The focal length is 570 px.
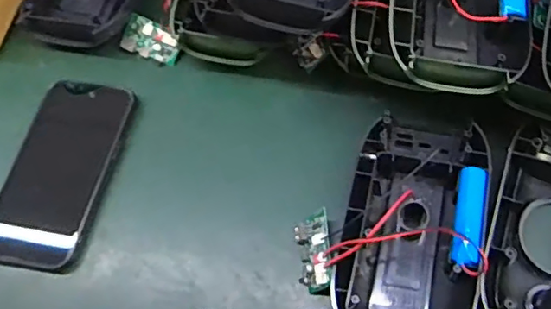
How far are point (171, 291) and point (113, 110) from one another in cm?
15.9

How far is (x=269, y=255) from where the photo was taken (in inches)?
17.05

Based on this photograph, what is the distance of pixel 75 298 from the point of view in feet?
1.453

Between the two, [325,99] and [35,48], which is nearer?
[325,99]

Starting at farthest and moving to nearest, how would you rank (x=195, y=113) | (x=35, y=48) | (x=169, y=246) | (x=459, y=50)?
(x=35, y=48) > (x=195, y=113) > (x=169, y=246) > (x=459, y=50)

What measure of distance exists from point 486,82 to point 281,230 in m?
0.188

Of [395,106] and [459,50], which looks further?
[395,106]

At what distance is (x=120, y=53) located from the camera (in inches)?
20.61

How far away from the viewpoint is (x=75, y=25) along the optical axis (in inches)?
19.78

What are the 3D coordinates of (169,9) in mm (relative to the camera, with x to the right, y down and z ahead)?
(-86, -124, 493)

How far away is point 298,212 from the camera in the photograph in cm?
44.5

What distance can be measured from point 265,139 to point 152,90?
0.344 feet

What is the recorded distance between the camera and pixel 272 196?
457 millimetres

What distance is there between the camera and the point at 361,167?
42.1 cm

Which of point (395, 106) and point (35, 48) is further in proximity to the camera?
point (35, 48)

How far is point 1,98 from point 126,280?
20.5 cm

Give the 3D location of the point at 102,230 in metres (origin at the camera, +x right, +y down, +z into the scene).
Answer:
(-0.124, 0.054, 0.461)

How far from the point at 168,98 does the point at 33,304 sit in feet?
0.578

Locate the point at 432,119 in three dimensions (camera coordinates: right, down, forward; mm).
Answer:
(126, -28, 438)

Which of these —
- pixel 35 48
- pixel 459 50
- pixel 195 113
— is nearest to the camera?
pixel 459 50

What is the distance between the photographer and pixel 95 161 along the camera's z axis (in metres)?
0.474

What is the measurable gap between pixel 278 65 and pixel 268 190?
10.9 cm

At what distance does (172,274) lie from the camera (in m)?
0.435
